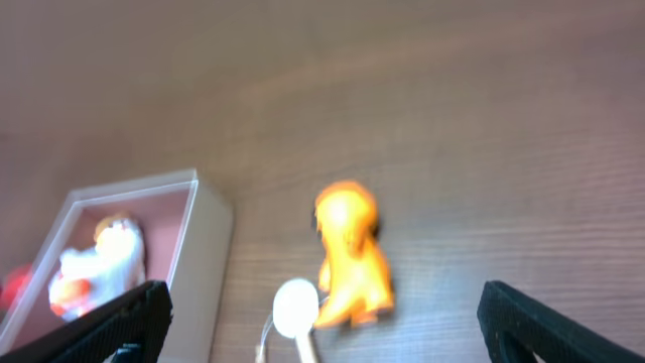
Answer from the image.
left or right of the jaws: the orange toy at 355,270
Right
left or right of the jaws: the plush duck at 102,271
Left
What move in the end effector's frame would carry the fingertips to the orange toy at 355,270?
Right by 3.1 cm, then down by 12.5 cm, then forward by 16.3 cm
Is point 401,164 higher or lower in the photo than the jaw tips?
Higher
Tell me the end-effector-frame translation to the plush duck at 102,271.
Left by 25.2 cm, then down by 18.0 cm, then forward by 22.2 cm
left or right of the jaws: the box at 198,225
Left
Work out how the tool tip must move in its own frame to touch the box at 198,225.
Left by 13.5 cm, then down by 12.3 cm, then forward by 23.3 cm
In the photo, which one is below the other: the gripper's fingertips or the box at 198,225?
The gripper's fingertips
